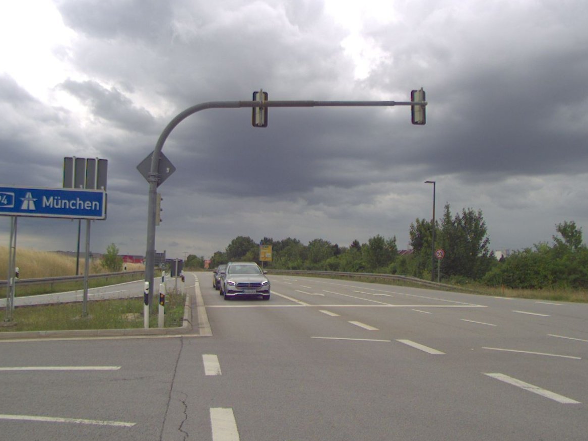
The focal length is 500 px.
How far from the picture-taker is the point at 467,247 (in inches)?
1600

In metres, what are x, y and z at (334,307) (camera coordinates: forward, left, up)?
(15.17, -1.19, -2.56)

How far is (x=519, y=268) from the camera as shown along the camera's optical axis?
33.5 meters

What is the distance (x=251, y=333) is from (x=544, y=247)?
29470 mm

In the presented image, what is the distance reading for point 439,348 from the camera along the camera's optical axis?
27.9ft

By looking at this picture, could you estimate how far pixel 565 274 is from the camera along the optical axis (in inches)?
1256

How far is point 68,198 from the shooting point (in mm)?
12925

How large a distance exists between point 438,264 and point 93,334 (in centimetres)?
3629

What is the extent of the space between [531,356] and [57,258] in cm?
3750

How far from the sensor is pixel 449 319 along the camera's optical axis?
499 inches

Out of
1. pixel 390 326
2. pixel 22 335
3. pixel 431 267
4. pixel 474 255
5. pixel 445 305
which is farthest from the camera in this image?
pixel 431 267

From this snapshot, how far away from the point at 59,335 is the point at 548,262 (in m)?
31.1

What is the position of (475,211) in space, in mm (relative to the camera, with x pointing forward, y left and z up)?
(40450, -14033, 607)

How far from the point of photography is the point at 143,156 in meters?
13.7

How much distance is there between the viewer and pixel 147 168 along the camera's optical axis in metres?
13.4

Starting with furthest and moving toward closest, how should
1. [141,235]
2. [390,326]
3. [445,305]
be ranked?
[445,305] > [141,235] > [390,326]

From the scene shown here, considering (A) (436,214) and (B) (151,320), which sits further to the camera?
(A) (436,214)

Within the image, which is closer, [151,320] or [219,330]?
[219,330]

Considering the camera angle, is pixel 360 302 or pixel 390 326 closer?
pixel 390 326

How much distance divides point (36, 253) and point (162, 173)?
2793cm

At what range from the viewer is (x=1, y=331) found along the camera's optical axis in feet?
30.4

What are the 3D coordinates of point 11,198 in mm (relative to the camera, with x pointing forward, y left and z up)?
(12592, 7524, 571)

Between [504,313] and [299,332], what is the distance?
7526 millimetres
